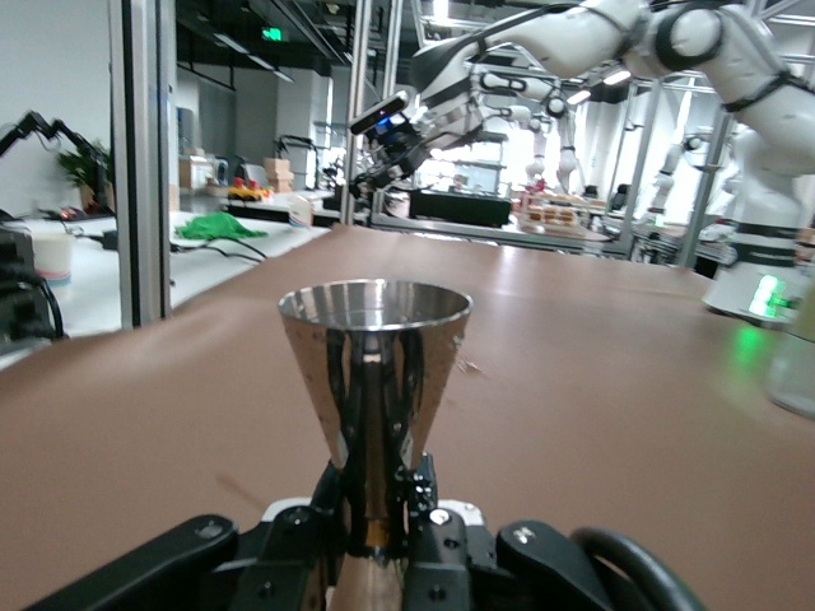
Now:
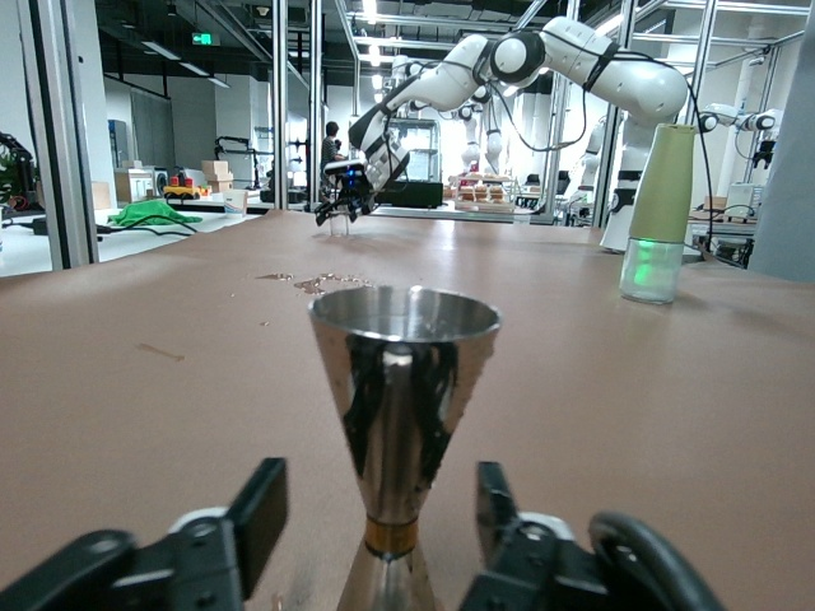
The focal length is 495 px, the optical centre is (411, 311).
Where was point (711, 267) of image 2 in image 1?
out of view
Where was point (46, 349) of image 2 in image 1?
[116, 482]
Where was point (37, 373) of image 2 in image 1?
[105, 538]
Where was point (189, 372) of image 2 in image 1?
hidden
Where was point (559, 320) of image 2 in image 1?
[719, 451]
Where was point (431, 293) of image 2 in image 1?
moved
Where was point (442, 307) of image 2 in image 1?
moved
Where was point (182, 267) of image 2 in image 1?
[258, 319]
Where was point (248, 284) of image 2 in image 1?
hidden
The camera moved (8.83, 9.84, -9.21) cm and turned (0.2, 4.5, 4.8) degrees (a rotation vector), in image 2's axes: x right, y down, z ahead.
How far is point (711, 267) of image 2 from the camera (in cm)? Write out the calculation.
Match in image 1: out of view, so can't triangulate
Depth ≈ 100.7 cm
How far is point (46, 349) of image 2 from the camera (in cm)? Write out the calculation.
Match in image 1: (116, 482)
Lens distortion: small
Corrected for the turn = (116, 482) rotated by (-0.2, -4.5, -4.8) degrees = (77, 520)
Disparity in y = 520 - 349 = 171 px
Pixels from centre = 520 - 311 = 209 px
Depth = (focal length · move down - pixels from centre · move ahead) / disparity = (495 · 9.84 - 209 · (-9.21)) / 171 = (4870.8 - (-1924.89)) / 171 = 6795.69 / 171 = 39.7 cm
